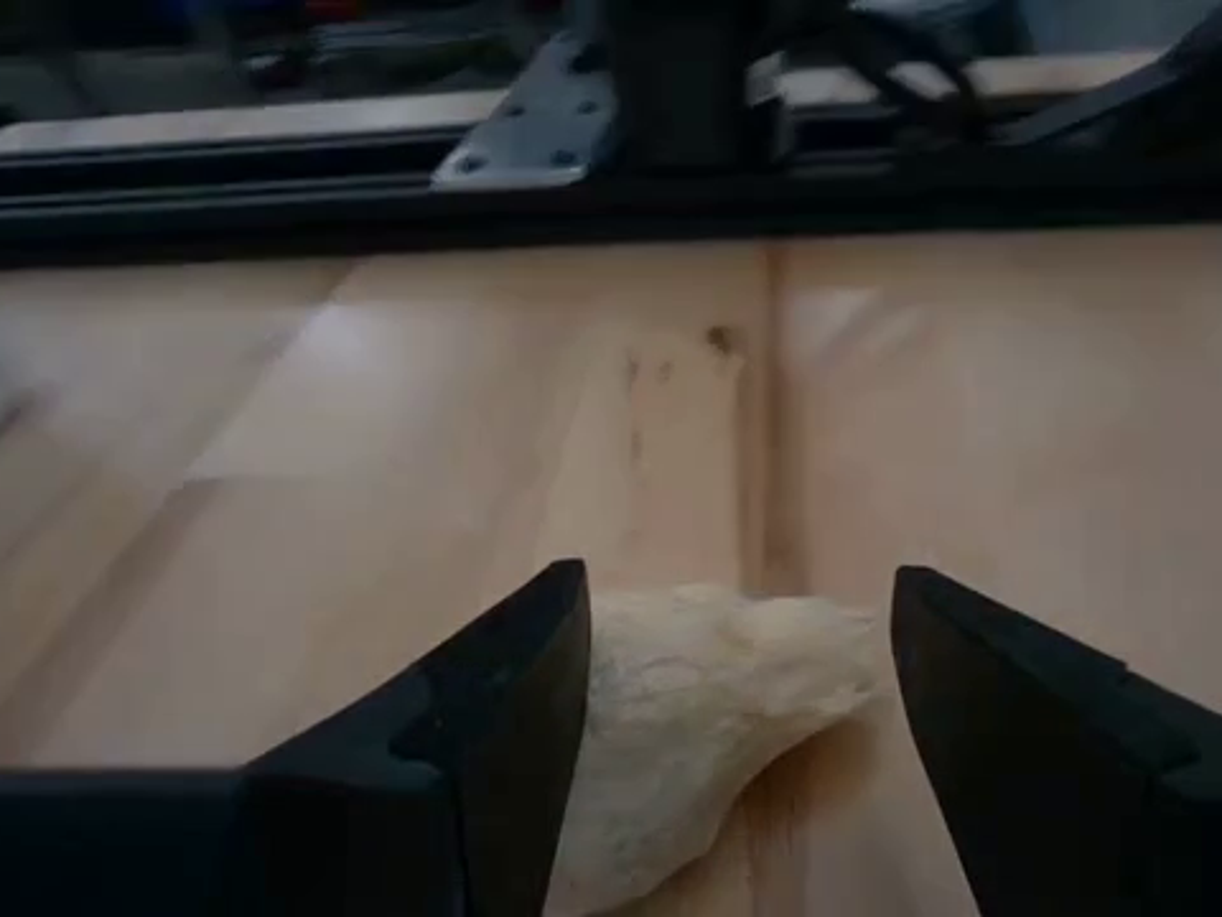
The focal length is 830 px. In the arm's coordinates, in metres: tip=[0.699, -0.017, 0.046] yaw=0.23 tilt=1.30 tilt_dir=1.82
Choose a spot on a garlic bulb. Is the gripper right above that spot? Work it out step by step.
Garlic bulb: pixel (686, 714)
Going straight down, the gripper lands at: (757, 673)
Offset right in the image ≈ -0.011 m
Offset up in the image ≈ -0.007 m
Image right, in the arm's axes = (cos(yaw), sin(yaw)) = (cos(0.23), sin(0.23)) = (0.974, 0.228)
Image up, in the arm's axes = (-sin(yaw), cos(yaw)) = (-0.228, 0.974)
Move = offset right × image right + offset up × image up = -0.011 × (0.974, 0.228) + (-0.007) × (-0.228, 0.974) = (-0.009, -0.009) m
Goal = tip + move = (0.699, -0.017) + (-0.009, -0.009) = (0.690, -0.026) m
Distance to move = √((-0.009)² + (-0.009)²) = 0.013 m
Lined up (within 0.02 m)? 0.013 < 0.02, so yes
